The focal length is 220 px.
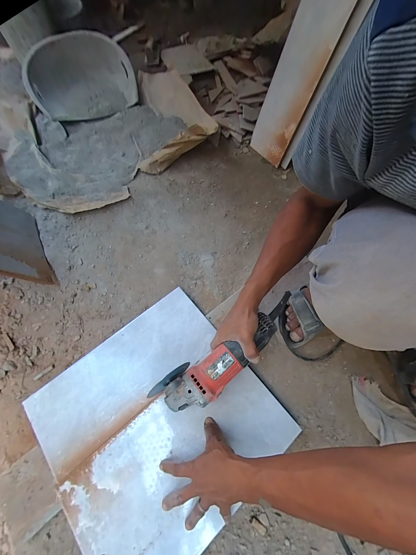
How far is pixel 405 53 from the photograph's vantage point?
0.433 ft

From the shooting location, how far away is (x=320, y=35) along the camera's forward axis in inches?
21.90

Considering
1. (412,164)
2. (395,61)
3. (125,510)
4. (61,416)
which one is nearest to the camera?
(395,61)

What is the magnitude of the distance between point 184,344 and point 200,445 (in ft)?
0.62

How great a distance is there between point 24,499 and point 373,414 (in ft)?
2.22

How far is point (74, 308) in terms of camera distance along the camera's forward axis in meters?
0.56

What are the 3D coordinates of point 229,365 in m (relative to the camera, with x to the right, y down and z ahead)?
(0.039, 0.157, 0.394)

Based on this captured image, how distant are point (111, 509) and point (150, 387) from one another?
0.19m

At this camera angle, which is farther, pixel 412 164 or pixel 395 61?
pixel 412 164

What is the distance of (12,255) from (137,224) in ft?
1.03

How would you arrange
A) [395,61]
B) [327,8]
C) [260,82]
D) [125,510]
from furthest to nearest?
[260,82]
[327,8]
[125,510]
[395,61]

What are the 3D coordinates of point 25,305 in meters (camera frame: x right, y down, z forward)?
(-0.468, 0.072, 0.562)

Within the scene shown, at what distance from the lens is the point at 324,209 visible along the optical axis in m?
0.36

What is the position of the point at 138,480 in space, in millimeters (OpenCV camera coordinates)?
(-124, 358, 387)

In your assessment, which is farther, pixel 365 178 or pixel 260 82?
pixel 260 82

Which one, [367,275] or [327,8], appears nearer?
[367,275]

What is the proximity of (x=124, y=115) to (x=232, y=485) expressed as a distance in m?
1.22

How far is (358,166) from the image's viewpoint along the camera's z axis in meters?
0.21

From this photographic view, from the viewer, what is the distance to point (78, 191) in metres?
0.73

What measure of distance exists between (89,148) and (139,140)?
198mm

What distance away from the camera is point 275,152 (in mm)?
773

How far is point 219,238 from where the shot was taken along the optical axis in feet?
2.16

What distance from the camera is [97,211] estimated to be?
70.4 centimetres
